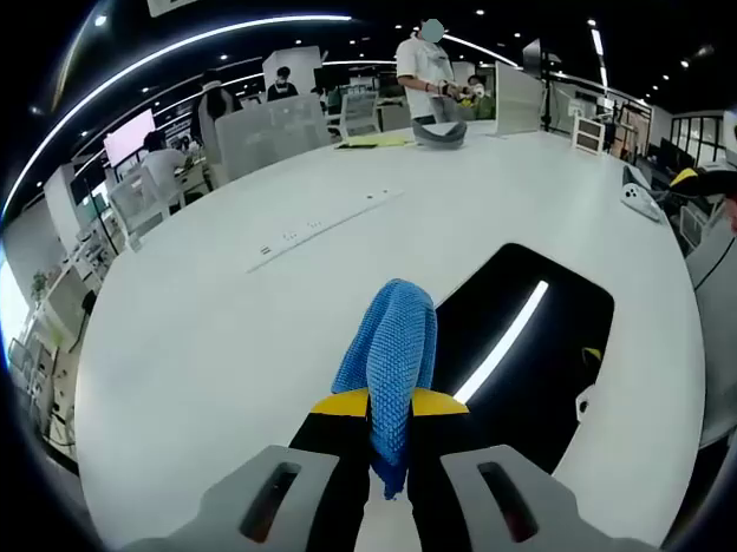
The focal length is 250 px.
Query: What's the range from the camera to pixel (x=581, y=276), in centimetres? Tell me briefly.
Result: The distance from the camera to pixel (x=581, y=276) is 20.9 cm.
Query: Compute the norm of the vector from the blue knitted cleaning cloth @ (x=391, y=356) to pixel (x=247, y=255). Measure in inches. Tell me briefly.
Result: The distance of the blue knitted cleaning cloth @ (x=391, y=356) from pixel (x=247, y=255) is about 12.1 in.
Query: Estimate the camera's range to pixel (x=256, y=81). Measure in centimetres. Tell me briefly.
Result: The range from the camera to pixel (x=256, y=81) is 371.4 cm.
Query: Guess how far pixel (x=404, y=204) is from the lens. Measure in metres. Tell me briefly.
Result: Seen from the camera, pixel (x=404, y=204) lies at a depth of 0.385 m.
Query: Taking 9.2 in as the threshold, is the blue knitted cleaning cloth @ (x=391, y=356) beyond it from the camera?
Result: nope
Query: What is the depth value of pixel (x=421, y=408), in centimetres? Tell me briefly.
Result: Pixel (x=421, y=408) lies at roughly 8.0 cm from the camera.
